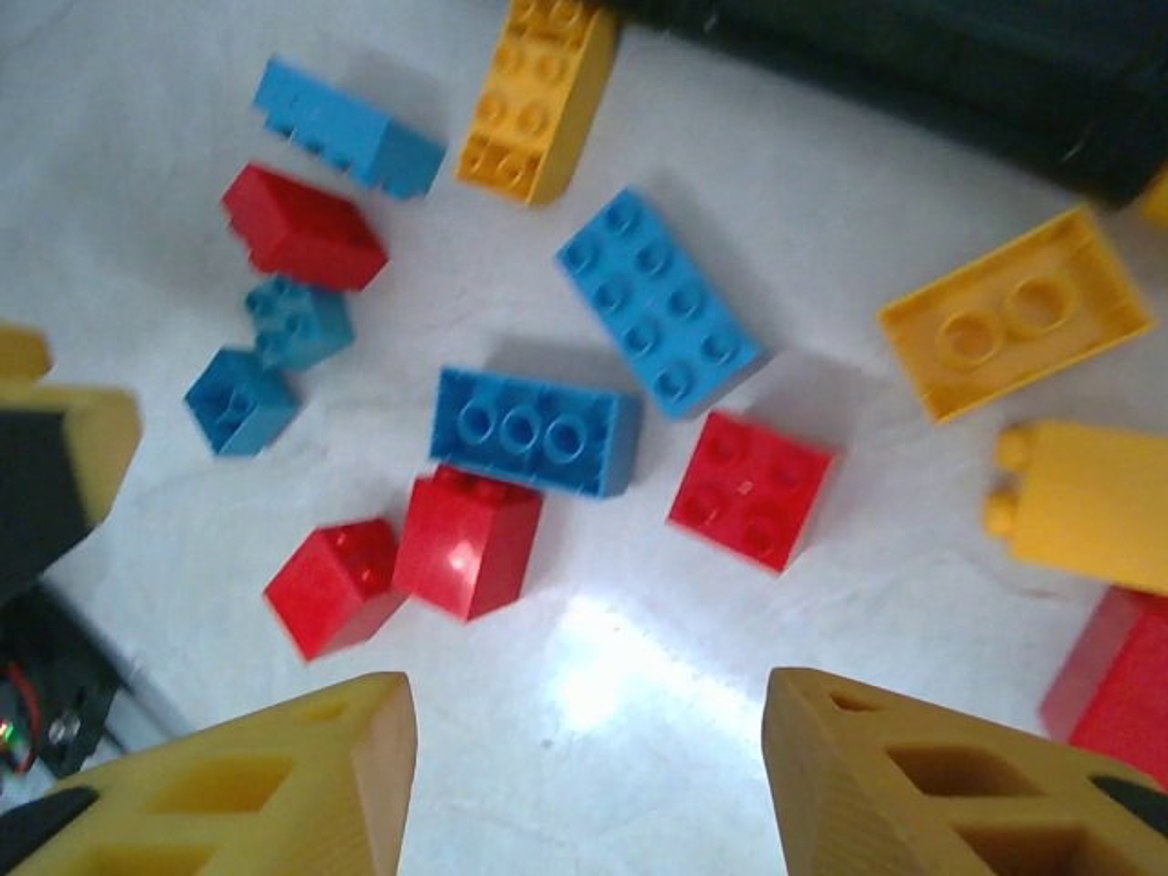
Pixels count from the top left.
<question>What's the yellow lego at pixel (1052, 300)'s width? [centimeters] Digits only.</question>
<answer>3.1</answer>
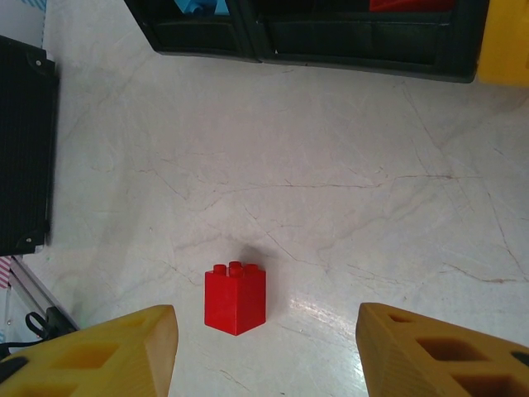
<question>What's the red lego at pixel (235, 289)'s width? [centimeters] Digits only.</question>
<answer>4.3</answer>
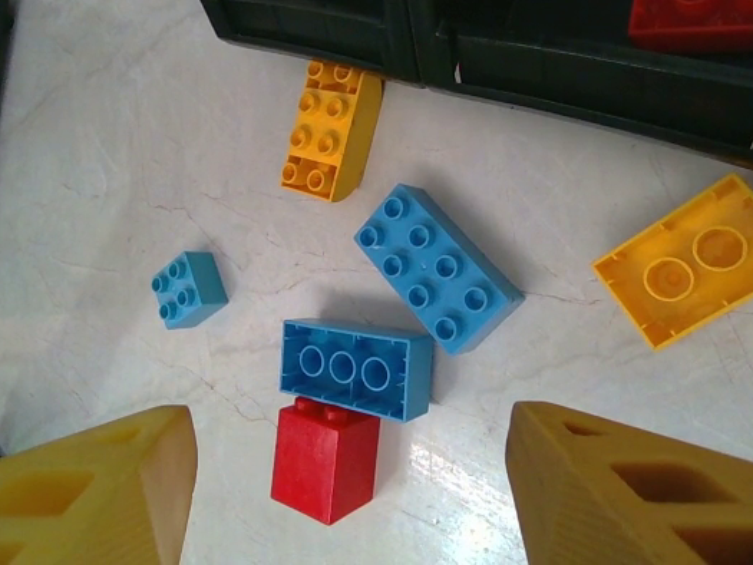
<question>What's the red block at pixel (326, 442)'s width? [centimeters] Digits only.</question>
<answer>4.2</answer>
